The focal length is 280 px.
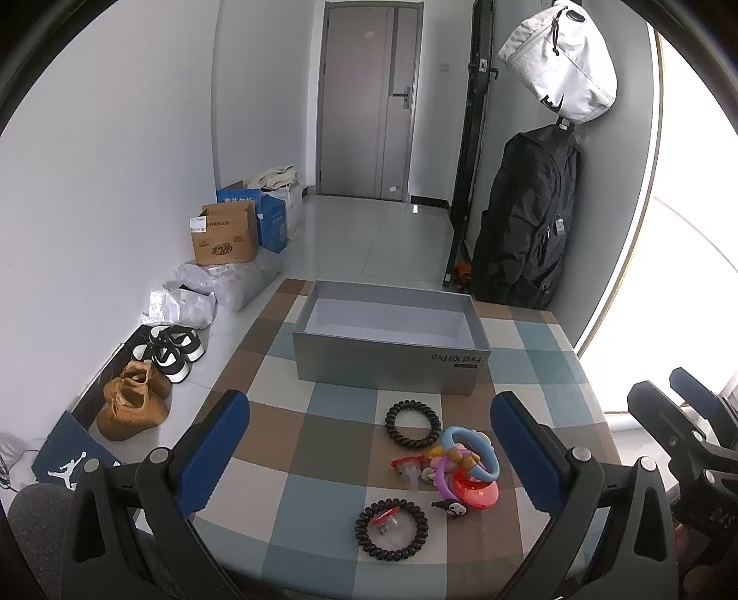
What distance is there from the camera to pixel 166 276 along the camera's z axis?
91.5 centimetres

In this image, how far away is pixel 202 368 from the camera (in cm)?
77.9

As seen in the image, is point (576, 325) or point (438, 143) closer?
point (576, 325)

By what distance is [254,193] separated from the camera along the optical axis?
1128mm

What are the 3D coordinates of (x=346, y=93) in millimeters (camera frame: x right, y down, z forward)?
(-185, -1867, 1861)

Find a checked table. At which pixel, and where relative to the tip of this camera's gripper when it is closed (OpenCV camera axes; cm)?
(295,502), offset (-5.4, 10.5, 4.3)

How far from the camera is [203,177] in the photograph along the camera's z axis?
99.4 cm

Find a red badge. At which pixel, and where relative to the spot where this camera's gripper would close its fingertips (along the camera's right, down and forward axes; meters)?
[461,475], offset (0.069, 0.083, 0.047)

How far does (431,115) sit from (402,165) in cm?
53.0

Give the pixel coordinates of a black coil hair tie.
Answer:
(413,425)

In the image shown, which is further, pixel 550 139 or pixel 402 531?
pixel 550 139

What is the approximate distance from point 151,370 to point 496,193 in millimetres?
1011

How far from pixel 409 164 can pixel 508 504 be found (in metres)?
2.49

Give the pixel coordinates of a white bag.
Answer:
[563, 63]

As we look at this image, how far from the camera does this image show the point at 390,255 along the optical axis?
1.48 metres

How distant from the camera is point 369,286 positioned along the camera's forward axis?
315mm

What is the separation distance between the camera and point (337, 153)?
2.21 m

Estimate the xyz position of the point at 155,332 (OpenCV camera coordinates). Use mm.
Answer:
(-749, 60, 796)

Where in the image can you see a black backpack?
[525, 226]

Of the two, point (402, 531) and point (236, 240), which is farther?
point (236, 240)

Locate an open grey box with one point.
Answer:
(390, 341)

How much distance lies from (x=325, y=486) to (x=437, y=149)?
2488mm

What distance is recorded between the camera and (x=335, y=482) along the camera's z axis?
19.2 centimetres
